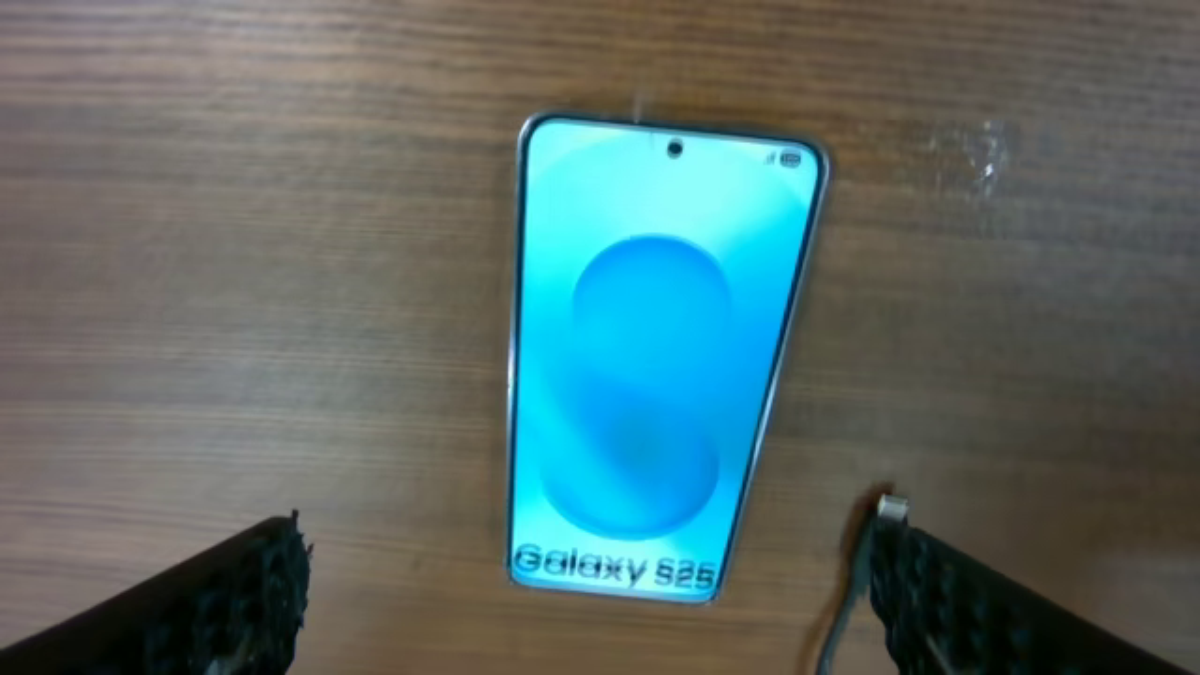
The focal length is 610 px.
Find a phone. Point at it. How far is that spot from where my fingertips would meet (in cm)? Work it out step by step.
Where the fingertips would meet: pixel (595, 555), depth ~ 9.5 cm
Phone: pixel (668, 209), depth ~ 14.1 cm
Forward = object depth - fingertip depth = 14.1 - 9.5 = 4.6 cm
Right of the fingertips ~ 1.7 cm
Down from the fingertips ~ -6.4 cm
Total distance = sqrt(forward**2 + right**2 + down**2) = sqrt(4.6**2 + 1.7**2 + (-6.4)**2) = 8.1 cm
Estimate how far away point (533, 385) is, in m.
0.163
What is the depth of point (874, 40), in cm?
13.3
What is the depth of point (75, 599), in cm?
21.0
